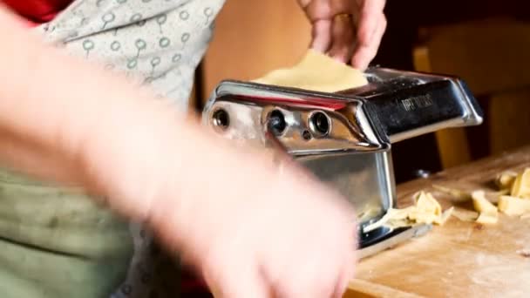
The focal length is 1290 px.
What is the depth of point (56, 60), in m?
0.716
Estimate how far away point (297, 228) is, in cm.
70.2
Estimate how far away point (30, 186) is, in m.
0.991
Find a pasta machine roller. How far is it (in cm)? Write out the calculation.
Location: (346, 132)
Edge pixels: (202, 119), (479, 122)
Apparent span = √((479 − 202)² + (122 − 119)²) = 277 px
Real span ≈ 21.0 cm
Distance from the camera = focal length × real span / apparent span = 1290 × 21.0 / 277 = 97.8 cm
